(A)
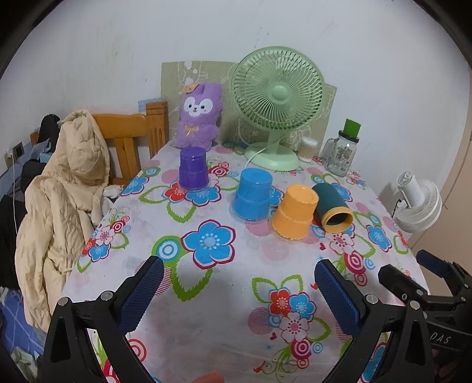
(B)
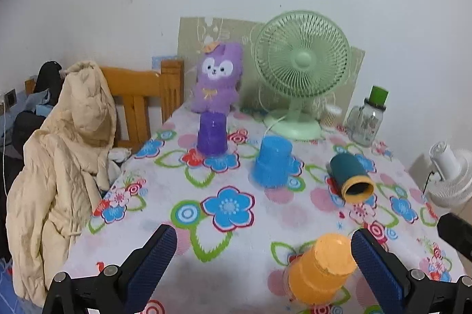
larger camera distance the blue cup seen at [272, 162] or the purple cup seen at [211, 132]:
the purple cup
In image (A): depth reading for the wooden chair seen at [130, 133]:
54.1 cm
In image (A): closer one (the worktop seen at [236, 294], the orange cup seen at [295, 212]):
the worktop
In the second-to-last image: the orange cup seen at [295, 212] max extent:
9.3 cm
